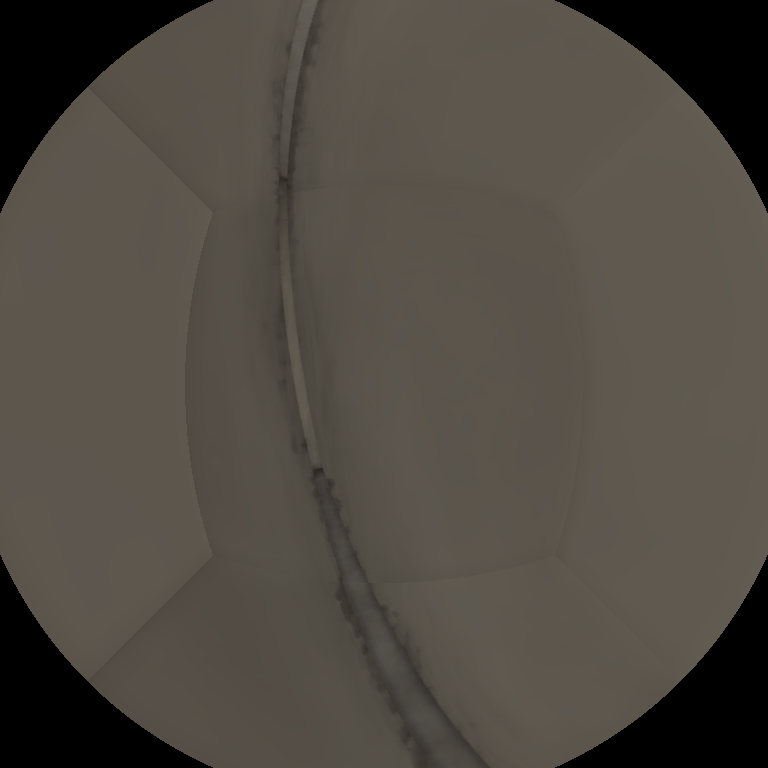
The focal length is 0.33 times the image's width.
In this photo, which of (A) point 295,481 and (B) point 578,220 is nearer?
(B) point 578,220

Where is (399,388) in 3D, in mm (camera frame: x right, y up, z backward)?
(13, -4, -205)

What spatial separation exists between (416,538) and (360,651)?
0.437 metres

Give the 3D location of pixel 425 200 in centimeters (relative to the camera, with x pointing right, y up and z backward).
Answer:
(2.4, 10.4, -11.6)

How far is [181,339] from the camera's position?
0.069 meters

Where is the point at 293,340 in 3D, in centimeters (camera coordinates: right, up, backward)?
(-102.6, 49.3, -271.8)

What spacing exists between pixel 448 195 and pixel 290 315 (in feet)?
9.564

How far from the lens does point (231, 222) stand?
0.479 ft

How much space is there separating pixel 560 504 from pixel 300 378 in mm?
2856

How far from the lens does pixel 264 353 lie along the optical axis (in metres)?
0.332

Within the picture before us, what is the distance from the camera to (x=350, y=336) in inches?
13.06

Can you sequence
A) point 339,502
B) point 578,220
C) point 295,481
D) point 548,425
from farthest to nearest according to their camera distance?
point 339,502
point 295,481
point 548,425
point 578,220

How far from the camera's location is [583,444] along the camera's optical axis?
64mm

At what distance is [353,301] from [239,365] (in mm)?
167

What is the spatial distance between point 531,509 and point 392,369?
15.2 cm

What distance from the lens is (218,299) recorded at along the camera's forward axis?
0.121m

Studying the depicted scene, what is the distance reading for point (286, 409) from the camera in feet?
1.998

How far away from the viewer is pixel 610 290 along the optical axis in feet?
0.154

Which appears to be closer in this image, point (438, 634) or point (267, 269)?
point (438, 634)

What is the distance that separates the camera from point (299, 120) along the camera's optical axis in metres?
0.770

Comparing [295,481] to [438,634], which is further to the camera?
[295,481]

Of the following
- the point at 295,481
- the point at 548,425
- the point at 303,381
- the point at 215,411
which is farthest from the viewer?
the point at 303,381

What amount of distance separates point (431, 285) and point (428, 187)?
59 mm
